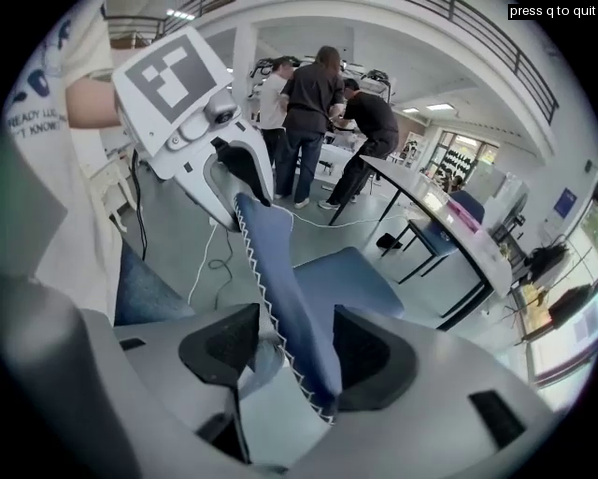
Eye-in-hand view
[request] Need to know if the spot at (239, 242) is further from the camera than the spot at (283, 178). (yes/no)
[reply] no
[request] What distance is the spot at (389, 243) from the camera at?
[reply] around 1.40 m
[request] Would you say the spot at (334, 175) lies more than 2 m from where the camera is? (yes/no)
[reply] yes
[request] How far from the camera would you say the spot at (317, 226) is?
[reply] around 1.46 m
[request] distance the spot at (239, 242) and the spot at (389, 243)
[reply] around 1.53 m
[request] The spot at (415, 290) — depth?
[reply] around 1.04 m
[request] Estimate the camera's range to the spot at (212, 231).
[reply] around 1.22 m
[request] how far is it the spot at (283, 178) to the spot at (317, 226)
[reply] around 0.65 m
